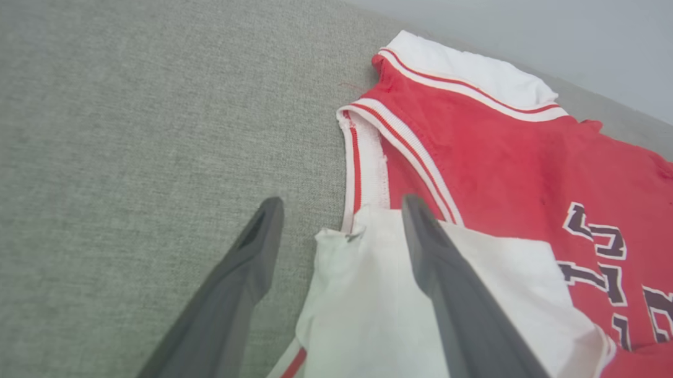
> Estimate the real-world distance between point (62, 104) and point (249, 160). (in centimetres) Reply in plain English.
The distance separating point (62, 104) and point (249, 160) is roughly 8.8 cm.
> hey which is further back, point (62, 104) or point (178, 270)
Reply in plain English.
In this photo, of point (62, 104) and point (178, 270), the more distant one is point (62, 104).
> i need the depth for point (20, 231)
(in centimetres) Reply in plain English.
Point (20, 231) sits 11.6 cm from the camera.
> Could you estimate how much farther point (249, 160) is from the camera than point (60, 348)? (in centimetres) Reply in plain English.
The extra depth of point (249, 160) over point (60, 348) is 5.2 cm.
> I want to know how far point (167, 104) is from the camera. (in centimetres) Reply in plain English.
Along the camera's viewing axis, point (167, 104) is 15.9 cm out.
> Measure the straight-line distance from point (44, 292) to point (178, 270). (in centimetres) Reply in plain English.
The estimated distance from point (178, 270) to point (44, 292) is 4.3 cm.
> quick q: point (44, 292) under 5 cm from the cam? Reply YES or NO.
NO
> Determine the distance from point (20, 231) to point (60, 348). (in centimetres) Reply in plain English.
Point (60, 348) lies at a distance from point (20, 231) of about 4.7 cm.
